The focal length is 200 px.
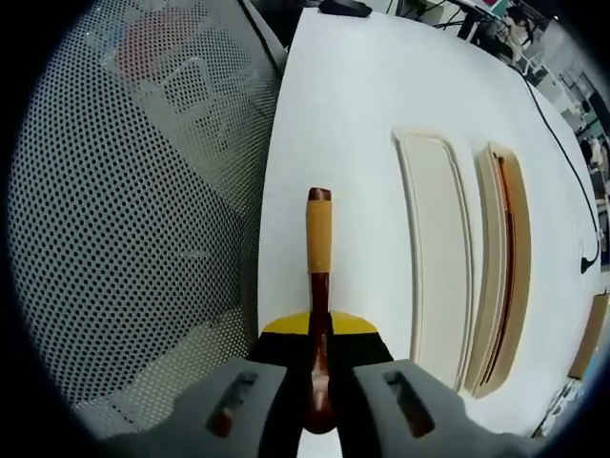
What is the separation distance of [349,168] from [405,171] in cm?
4.4

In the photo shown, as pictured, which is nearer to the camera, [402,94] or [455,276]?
[455,276]

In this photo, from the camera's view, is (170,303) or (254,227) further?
(254,227)

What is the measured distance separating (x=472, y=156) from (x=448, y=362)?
187mm

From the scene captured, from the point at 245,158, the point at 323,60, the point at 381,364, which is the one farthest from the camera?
the point at 323,60

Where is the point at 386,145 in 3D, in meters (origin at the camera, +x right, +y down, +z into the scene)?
(0.057, -0.062, 0.146)

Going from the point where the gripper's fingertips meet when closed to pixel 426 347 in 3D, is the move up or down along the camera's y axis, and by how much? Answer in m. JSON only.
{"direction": "down", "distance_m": 0.037}

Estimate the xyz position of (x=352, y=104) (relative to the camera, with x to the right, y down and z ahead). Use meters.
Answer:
(0.033, -0.106, 0.156)

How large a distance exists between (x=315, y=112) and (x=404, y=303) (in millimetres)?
166

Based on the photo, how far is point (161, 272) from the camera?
0.088 metres

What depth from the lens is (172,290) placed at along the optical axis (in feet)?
0.309

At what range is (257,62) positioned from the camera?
5.88 inches

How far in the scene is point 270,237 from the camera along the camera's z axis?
5.26 inches

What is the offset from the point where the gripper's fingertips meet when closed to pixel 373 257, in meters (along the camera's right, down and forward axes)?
(0.027, -0.033, 0.001)

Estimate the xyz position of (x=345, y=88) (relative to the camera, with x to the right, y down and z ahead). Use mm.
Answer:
(29, -130, 162)

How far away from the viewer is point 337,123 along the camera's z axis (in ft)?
0.498

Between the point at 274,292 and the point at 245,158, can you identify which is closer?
the point at 274,292

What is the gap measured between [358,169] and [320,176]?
2.9cm

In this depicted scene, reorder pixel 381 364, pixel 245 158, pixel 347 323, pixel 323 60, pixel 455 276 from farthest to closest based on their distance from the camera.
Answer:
pixel 323 60 → pixel 245 158 → pixel 455 276 → pixel 347 323 → pixel 381 364

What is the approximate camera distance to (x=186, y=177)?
10.6 centimetres

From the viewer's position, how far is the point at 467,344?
0.356 ft

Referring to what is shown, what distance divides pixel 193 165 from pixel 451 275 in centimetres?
19.7

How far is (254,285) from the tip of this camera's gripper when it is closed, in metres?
0.061

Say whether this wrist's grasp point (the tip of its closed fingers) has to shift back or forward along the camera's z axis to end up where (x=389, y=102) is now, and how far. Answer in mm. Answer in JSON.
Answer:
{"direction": "forward", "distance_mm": 29}

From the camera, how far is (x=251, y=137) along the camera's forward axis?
156 mm

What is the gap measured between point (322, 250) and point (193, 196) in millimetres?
91

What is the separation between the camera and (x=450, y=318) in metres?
0.116
